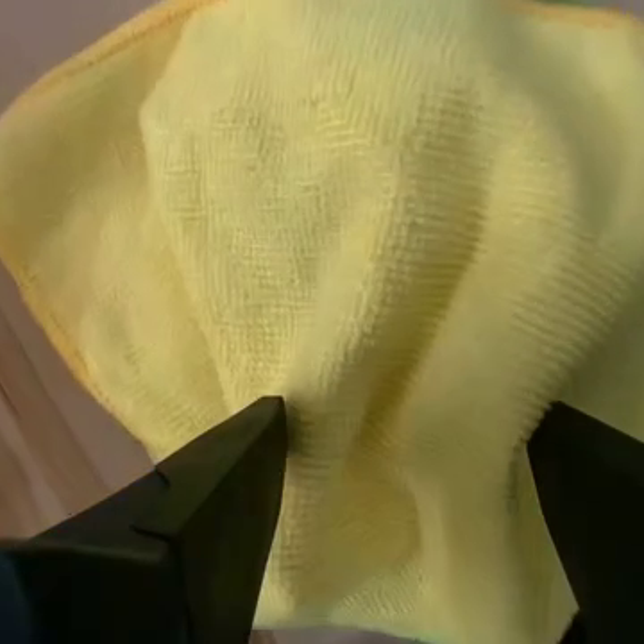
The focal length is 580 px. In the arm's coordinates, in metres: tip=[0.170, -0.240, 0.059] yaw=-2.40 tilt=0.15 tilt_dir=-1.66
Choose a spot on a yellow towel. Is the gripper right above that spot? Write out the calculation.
Yellow towel: pixel (351, 206)
Where the gripper would land: (415, 427)
Offset right in the picture ≈ -0.011 m
Offset up in the picture ≈ 0.041 m
Picture right, in the arm's axes = (cos(yaw), sin(yaw)) = (cos(-2.40), sin(-2.40)) = (-0.737, -0.675)
Picture up, in the arm's axes = (-sin(yaw), cos(yaw)) = (0.675, -0.737)
Move = offset right × picture right + offset up × picture up = -0.011 × (-0.737, -0.675) + 0.041 × (0.675, -0.737) = (0.036, -0.023) m
Goal = tip + move = (0.170, -0.240) + (0.036, -0.023) = (0.206, -0.263) m
Length of the move = √(0.036² + (-0.023)²) = 0.043 m
Lined up (within 0.02 m)? 0.043 ≥ 0.02, so no
